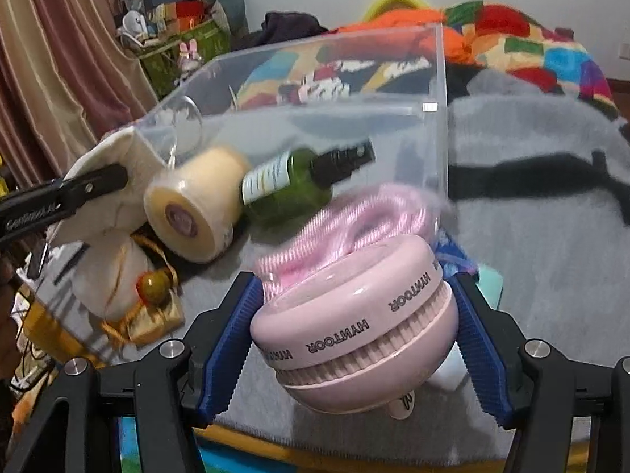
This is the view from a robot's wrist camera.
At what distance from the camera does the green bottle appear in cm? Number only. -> 21.2
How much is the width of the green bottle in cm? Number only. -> 4.1
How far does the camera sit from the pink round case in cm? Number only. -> 7.7
